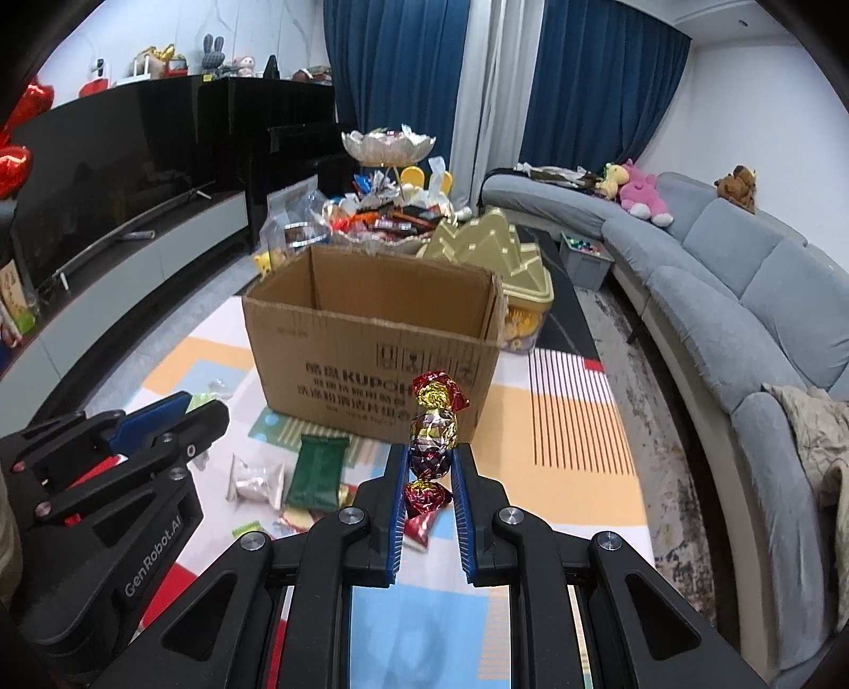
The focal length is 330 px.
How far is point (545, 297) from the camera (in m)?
0.424
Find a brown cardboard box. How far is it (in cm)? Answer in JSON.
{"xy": [343, 326], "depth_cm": 25.3}
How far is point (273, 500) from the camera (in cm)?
26.5
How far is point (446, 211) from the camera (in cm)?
63.0
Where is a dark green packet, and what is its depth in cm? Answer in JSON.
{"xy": [317, 477], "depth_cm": 29.1}
